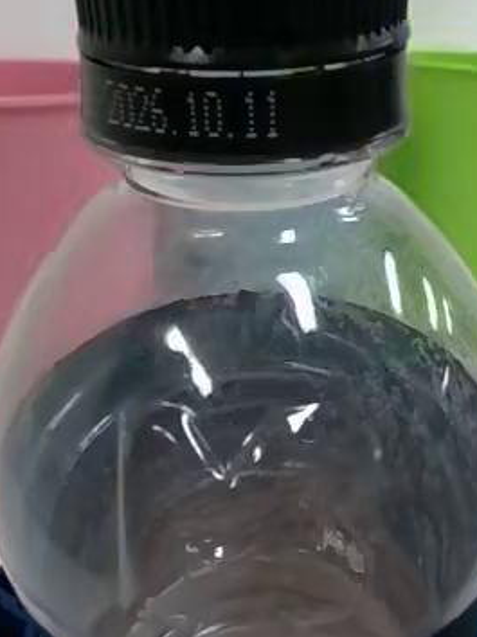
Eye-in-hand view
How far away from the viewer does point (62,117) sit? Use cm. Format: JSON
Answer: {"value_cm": 31.1}
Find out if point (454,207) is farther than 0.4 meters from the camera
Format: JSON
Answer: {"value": true}
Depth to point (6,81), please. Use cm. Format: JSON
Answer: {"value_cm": 43.5}
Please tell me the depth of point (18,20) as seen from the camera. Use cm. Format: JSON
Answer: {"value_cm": 46.4}
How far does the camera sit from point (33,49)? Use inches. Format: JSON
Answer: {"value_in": 18.7}
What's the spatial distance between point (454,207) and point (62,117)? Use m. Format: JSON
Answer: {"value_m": 0.337}
